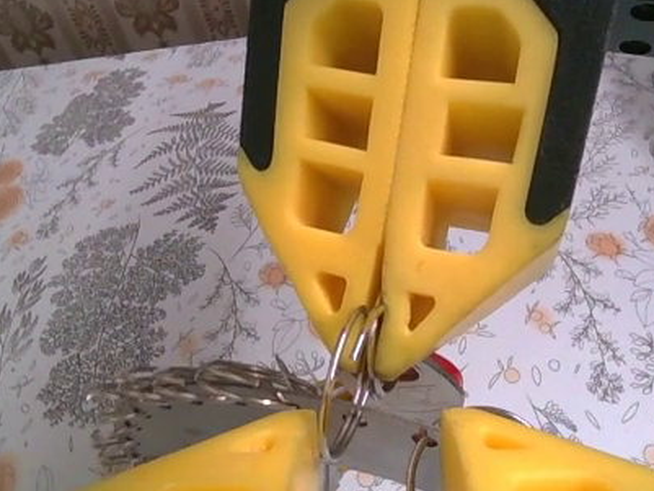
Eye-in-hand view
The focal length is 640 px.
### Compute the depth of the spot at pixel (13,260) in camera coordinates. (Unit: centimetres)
46.3 centimeters.

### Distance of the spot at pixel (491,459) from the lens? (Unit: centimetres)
7.4 centimeters.

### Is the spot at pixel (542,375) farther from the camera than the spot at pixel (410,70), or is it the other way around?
The spot at pixel (542,375).

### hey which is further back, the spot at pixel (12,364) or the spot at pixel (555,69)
The spot at pixel (12,364).

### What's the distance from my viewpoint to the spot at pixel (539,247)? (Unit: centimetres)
8.8 centimeters.

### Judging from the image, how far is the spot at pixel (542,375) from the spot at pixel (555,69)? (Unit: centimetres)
27.0 centimeters.

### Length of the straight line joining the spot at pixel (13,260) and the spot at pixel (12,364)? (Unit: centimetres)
9.4 centimeters.

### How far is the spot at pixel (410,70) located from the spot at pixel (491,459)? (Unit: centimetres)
5.2 centimeters.

